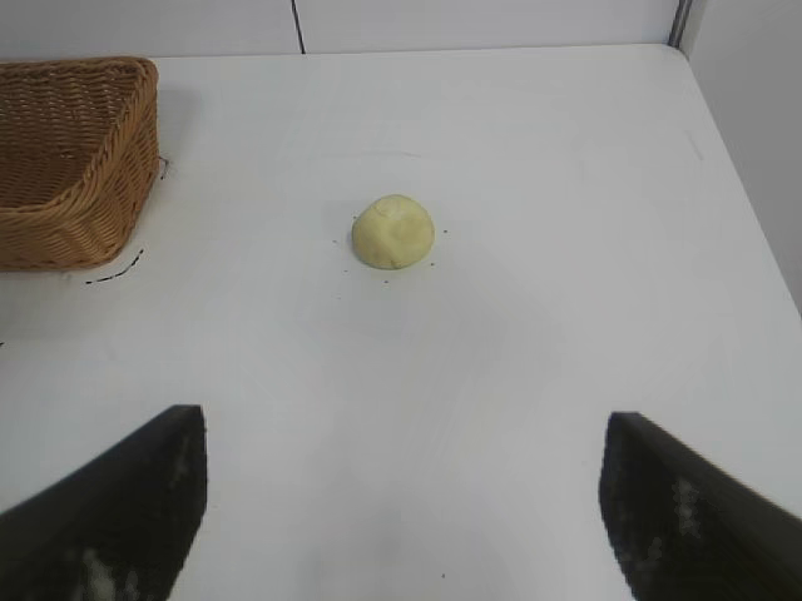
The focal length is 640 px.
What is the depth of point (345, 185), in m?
0.56
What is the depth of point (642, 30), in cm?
69.6
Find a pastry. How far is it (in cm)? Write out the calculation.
Location: (391, 233)
Edge pixels: (351, 232), (435, 232)
Size in pixels = 435 - 351 = 84 px
Actual size: about 6.4 cm
Depth = focal length * actual size / size in pixels = 640 * 6.4 / 84 = 48.8 cm
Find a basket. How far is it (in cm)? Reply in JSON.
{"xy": [69, 162], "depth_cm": 57.7}
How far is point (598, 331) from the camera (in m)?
0.44
